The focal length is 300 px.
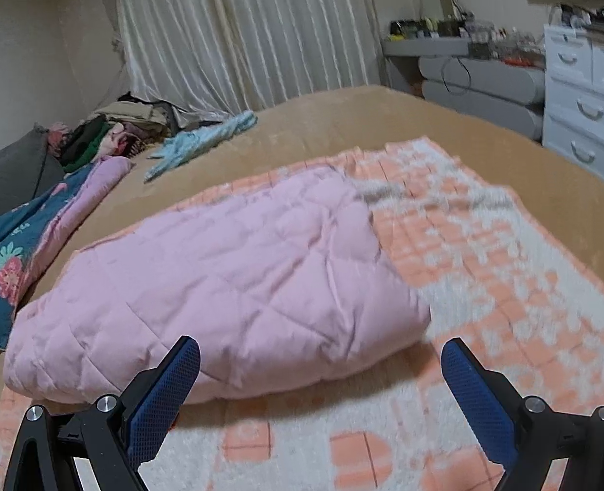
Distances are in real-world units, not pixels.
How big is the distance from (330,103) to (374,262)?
3.728 ft

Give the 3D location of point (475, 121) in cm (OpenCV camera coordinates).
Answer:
(46.6, -34.5, 66.4)

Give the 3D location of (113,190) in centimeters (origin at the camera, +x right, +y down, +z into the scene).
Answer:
(-85.7, -25.7, 114.7)

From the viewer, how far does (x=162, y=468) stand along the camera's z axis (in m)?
0.190

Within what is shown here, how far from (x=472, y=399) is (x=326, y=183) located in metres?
0.322

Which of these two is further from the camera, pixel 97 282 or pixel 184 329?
pixel 97 282

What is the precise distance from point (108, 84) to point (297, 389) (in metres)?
3.087

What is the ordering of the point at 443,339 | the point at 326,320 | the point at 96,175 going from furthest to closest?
the point at 96,175, the point at 443,339, the point at 326,320

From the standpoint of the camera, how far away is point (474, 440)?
15.8 centimetres

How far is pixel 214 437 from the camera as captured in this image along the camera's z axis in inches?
8.64

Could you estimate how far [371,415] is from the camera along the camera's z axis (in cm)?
20.5

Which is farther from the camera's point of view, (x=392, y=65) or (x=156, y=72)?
(x=392, y=65)

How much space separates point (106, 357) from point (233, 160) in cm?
71.9

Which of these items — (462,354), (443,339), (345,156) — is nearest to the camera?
(462,354)

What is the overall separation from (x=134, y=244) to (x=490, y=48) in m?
2.115

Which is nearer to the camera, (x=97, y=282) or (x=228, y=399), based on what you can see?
(x=228, y=399)

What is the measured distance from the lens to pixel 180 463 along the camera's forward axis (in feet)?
0.650

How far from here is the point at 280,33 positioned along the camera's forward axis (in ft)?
6.912

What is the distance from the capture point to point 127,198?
0.931m

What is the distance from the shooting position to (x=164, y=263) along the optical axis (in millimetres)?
289

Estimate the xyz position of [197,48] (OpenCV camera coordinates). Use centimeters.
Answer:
(-92.6, -169.5, 206.0)

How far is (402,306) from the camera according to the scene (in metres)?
0.207

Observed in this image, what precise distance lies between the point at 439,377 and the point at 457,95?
6.019ft
